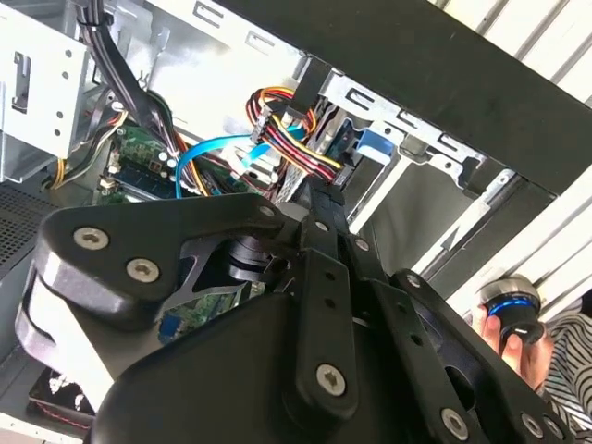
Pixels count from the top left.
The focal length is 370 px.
Prompt: Work out how far point <497, 330> is from the camera's viewpoint. (Unit: cm) Return JSON.
Response: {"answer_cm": 40.0}

Prompt: Is it the case that point <218, 65> is closer to the camera than point <450, 256>? Return JSON.
Response: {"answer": false}

Prompt: From the camera's point of view, is point <154, 285> more than 10cm away? Return JSON.
Response: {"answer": false}

Prompt: Estimate, in the real 3D scene, the distance from point <154, 285> to point <497, 330>. (Unit: cm) Return JSON.
Response: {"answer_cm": 42.8}

